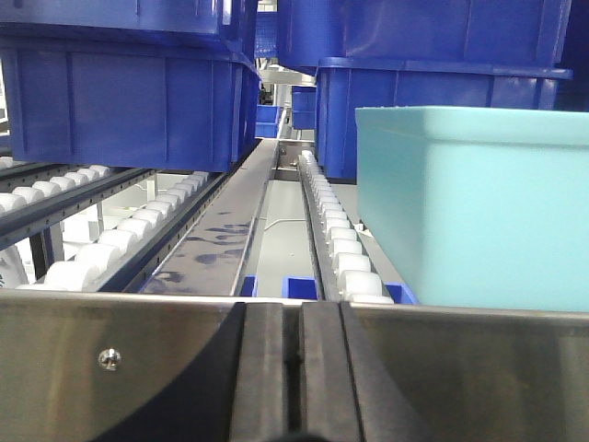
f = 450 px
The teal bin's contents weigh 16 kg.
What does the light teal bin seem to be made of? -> It seems to be made of plastic.
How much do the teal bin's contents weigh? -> 16 kg
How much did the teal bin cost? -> I can't tell its price from the photo.
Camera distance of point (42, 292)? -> Roughly 7.4 in
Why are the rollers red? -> The rollers aren't red; they are white.
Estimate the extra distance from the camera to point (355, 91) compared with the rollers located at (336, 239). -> Roughly 10.5 in
